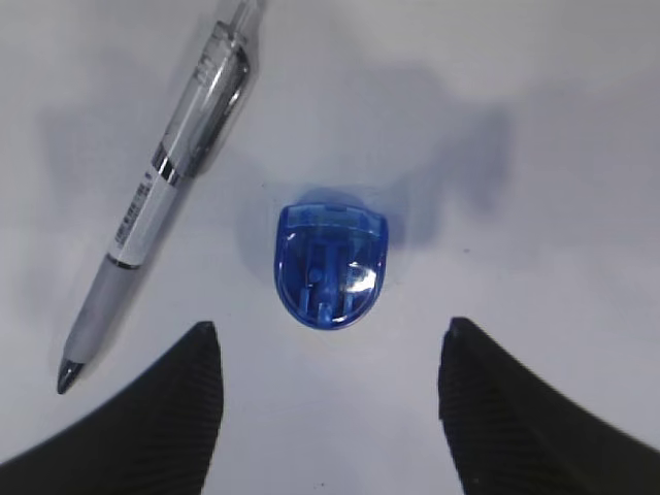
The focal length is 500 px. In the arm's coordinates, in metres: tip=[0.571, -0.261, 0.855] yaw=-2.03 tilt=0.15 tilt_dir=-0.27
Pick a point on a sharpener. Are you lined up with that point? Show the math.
Sharpener: at (330, 264)
Going straight down, the gripper lands at: (328, 268)
Error right in the image: about 0.000 m
Error up in the image: about 0.001 m
Image right, in the arm's axes = (cos(yaw), sin(yaw)) = (cos(-2.03), sin(-2.03)) = (-0.443, -0.896)
Image up, in the arm's axes = (-sin(yaw), cos(yaw)) = (0.896, -0.443)
Move = error right * image right + error up * image up = 0.000 * (-0.443, -0.896) + 0.001 * (0.896, -0.443) = (0.001, 0.000) m
New position = tip + move = (0.571, -0.261) + (0.001, 0.000) = (0.572, -0.261) m
Distance to move = sqrt(0.001^2 + 0.000^2) = 0.001 m
Lined up (within 0.02 m)? 0.001 < 0.02, so yes
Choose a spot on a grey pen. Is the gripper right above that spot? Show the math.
Grey pen: at (166, 197)
Going straight down, the gripper lands at: (328, 268)
Error right in the image: about -0.053 m
Error up in the image: about 0.022 m
Image right, in the arm's axes = (cos(yaw), sin(yaw)) = (cos(-2.03), sin(-2.03)) = (-0.443, -0.896)
Image up, in the arm's axes = (-sin(yaw), cos(yaw)) = (0.896, -0.443)
Move = error right * image right + error up * image up = -0.053 * (-0.443, -0.896) + 0.022 * (0.896, -0.443) = (0.043, 0.038) m
New position = tip + move = (0.571, -0.261) + (0.043, 0.038) = (0.614, -0.223) m
Distance to move = sqrt(0.043^2 + 0.038^2) = 0.057 m
Lined up (within 0.02 m)? 0.057 >= 0.02, so no
